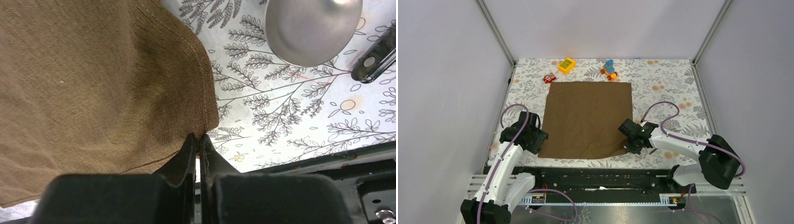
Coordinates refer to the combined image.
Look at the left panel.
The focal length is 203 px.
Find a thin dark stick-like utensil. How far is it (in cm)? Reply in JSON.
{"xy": [378, 53], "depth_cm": 11.2}
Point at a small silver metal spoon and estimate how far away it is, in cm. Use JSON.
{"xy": [313, 28], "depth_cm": 10.2}
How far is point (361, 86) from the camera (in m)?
0.131
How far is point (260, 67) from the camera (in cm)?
13.6
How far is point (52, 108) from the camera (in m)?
0.197
